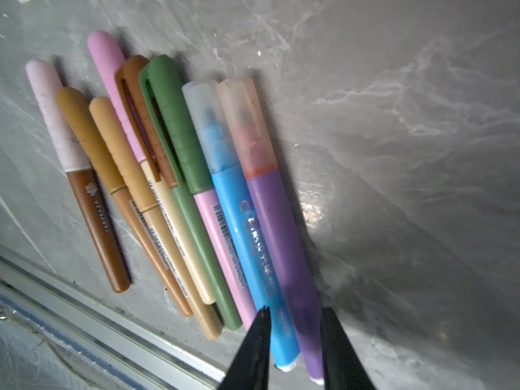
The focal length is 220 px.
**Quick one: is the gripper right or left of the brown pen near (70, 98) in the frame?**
right

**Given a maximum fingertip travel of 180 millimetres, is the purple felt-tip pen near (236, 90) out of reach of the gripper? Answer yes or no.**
no

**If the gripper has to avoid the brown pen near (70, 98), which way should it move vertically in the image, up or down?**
down

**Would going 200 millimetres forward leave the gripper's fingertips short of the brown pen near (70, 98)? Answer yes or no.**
no

